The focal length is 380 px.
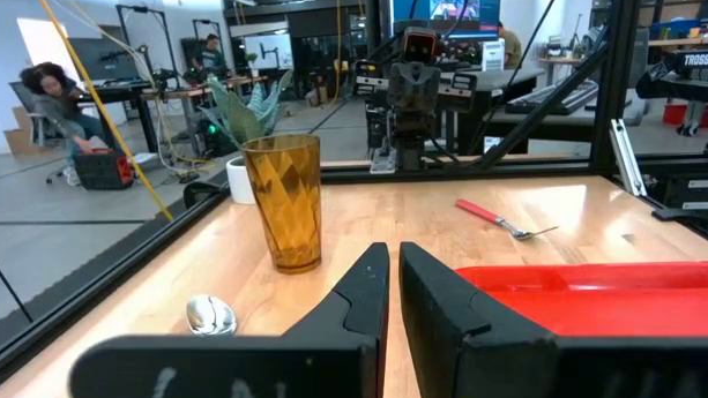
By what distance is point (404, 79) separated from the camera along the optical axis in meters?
0.52

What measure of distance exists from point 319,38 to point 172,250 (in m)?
5.14

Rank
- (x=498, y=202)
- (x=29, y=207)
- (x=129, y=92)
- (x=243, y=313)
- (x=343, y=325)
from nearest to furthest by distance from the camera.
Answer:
1. (x=343, y=325)
2. (x=243, y=313)
3. (x=498, y=202)
4. (x=29, y=207)
5. (x=129, y=92)

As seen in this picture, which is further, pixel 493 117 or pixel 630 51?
pixel 493 117

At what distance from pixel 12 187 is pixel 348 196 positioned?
5119mm

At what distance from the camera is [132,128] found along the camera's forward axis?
15.206 ft

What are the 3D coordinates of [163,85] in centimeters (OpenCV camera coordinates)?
(-218.9, -130.0, 431.0)

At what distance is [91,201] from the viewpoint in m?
3.50

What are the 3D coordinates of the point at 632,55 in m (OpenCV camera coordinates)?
(0.475, -0.245, 0.625)

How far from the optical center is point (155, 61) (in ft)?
15.49

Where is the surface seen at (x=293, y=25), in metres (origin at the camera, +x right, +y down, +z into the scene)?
(-0.819, -2.364, 5.108)

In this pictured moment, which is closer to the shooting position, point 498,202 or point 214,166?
point 498,202

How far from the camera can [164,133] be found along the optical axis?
4413 mm

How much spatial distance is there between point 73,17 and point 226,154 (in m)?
2.21

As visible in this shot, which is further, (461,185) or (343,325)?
(461,185)

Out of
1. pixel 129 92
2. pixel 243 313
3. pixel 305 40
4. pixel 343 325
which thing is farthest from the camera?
pixel 305 40

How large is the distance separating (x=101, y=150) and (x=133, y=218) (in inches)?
49.84

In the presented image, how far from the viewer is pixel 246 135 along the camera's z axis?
661mm

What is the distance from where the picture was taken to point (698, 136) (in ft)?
12.21

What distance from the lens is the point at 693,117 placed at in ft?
12.52

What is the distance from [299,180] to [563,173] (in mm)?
545

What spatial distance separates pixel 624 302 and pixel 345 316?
40.2 cm

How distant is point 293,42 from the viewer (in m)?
5.20
